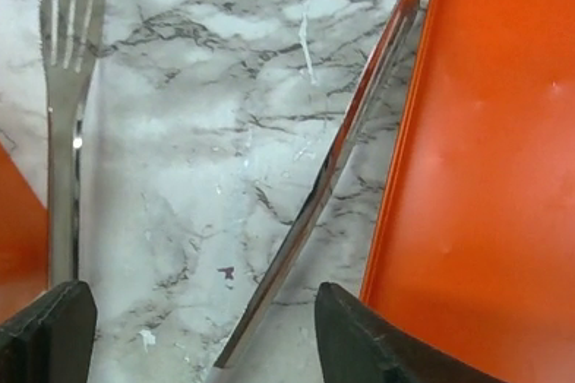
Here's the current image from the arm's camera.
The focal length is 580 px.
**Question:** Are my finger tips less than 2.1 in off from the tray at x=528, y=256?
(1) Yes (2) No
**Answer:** 2

